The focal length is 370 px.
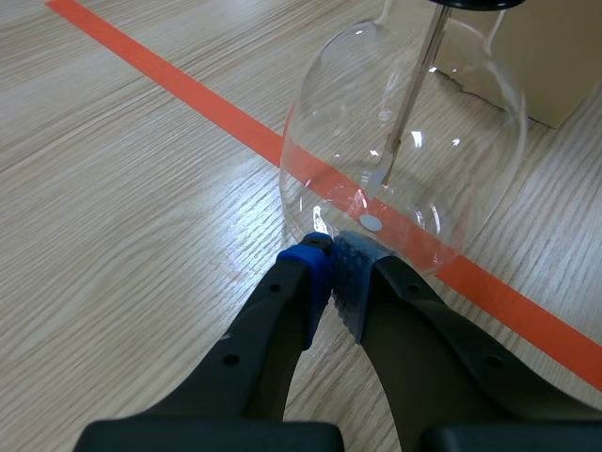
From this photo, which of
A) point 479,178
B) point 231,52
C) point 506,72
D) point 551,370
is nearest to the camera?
point 551,370

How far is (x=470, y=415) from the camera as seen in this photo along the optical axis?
0.252ft

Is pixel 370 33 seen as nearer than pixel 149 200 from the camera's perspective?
No

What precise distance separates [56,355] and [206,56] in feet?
0.708

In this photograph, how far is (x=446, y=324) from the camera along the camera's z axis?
0.091 m

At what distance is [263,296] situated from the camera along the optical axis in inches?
4.13

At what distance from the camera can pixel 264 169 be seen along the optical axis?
21.1 centimetres

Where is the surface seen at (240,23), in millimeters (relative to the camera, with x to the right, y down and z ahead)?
(-51, -167, 291)

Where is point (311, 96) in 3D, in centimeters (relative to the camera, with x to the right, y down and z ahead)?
(0.5, -9.7, 26.1)

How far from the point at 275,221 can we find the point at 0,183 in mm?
149

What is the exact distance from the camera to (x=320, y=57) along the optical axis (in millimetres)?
270

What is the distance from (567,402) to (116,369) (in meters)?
0.151

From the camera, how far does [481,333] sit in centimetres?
8.9

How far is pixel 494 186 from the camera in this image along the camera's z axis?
0.213 metres

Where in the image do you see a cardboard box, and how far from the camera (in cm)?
(555, 56), 21.9 cm

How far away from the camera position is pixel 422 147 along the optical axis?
22.8cm

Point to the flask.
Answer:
(404, 141)

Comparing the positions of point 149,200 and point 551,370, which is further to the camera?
point 149,200

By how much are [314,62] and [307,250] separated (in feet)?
0.609
